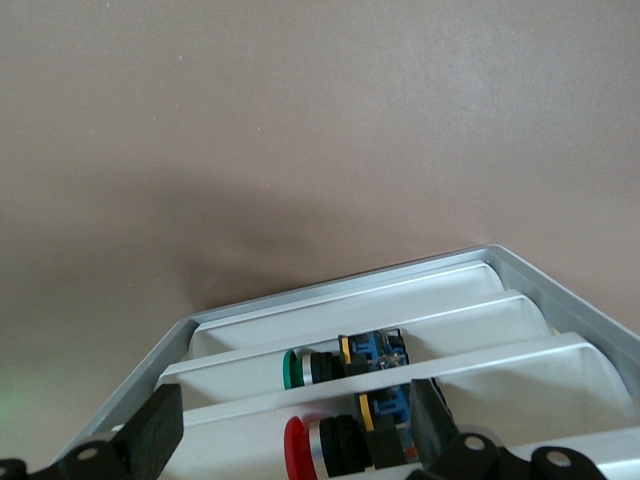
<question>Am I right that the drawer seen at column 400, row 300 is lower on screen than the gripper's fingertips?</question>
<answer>no</answer>
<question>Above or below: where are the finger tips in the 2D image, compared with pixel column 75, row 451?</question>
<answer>above</answer>
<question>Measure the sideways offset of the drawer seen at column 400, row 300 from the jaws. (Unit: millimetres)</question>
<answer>72 millimetres to the right</answer>
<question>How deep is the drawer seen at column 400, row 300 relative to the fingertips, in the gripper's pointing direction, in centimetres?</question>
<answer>14.7 centimetres</answer>
